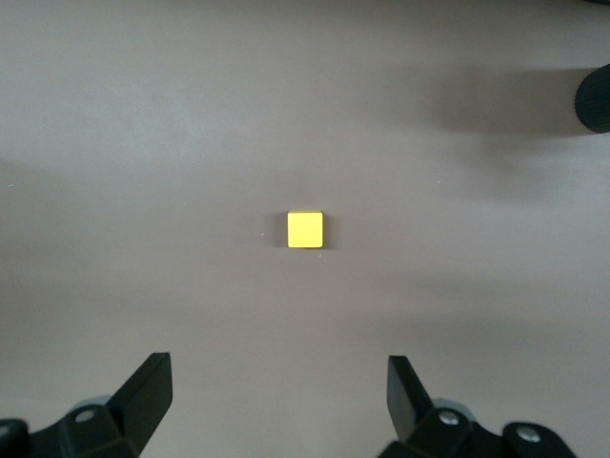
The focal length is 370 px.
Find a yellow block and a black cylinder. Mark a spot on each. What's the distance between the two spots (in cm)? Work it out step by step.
Yellow block: at (306, 224), depth ~ 53.0 cm
Black cylinder: at (592, 102), depth ~ 51.7 cm
Offset in the image plane ~ 44.0 cm
Depth offset = 53.0 - 51.7 = 1.3 cm
Distance = sqrt(offset in the image plane**2 + depth offset**2) = sqrt(44.0**2 + 1.3**2) = 44.0 cm
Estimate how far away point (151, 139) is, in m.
0.567
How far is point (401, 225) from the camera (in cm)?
57.6
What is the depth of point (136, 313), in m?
0.603
